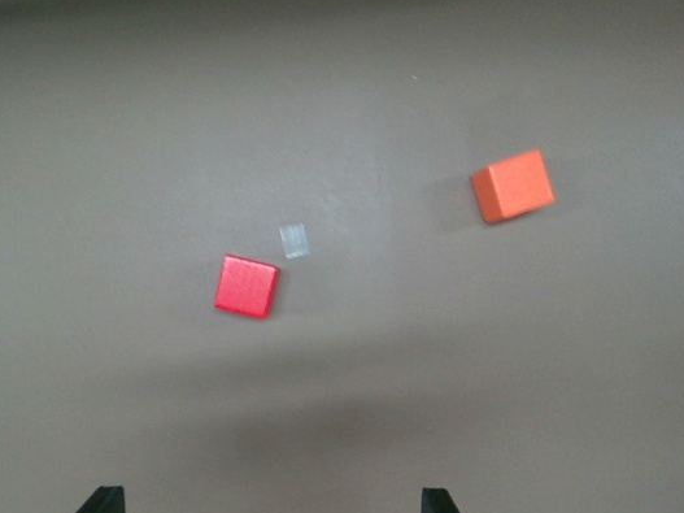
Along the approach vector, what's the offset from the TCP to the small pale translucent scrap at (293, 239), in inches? 13.5
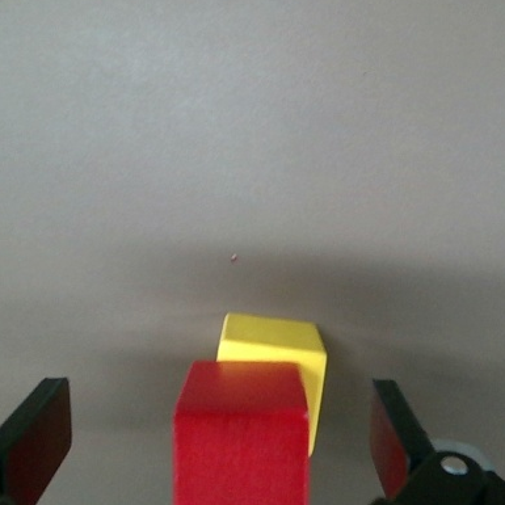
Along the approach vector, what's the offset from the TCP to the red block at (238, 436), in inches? 0.7
